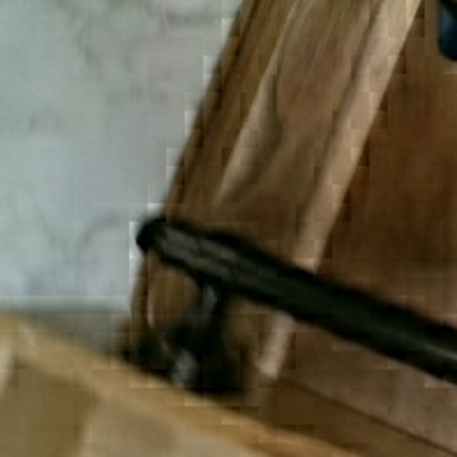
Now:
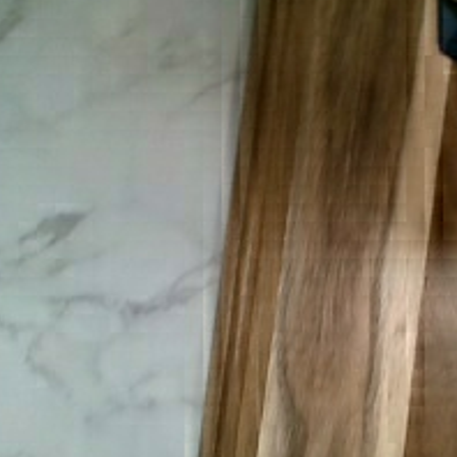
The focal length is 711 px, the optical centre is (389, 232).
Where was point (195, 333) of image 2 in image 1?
[213, 52]
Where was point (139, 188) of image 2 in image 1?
out of view
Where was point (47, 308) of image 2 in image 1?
[103, 7]
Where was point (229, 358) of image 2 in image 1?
[234, 66]
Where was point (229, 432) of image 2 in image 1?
[217, 126]
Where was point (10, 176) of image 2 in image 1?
out of view
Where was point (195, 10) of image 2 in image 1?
out of view
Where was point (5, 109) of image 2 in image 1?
out of view
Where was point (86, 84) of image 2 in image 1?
out of view
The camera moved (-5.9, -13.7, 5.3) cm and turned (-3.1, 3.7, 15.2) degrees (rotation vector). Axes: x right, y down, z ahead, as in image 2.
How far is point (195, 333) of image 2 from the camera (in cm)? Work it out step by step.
In image 1: (213, 52)
Lens distortion: small
Corrected for the turn = (213, 52) rotated by (3.1, -3.7, -15.2) degrees = (113, 68)
Shift in y = 68 - 333 = -265 px
Pixels from centre = 68 - 232 = -164 px
Depth = (focal length * move down - pixels from centre * move ahead) / shift = (711 * (-13.7) - (-164) * 5.3) / (-265) = (-9740.7 - (-869.2)) / (-265) = -8871.5 / (-265) = 33.5 cm
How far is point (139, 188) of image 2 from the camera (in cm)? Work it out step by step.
In image 1: out of view, so can't triangulate
Depth by eye ≈ 33.8 cm
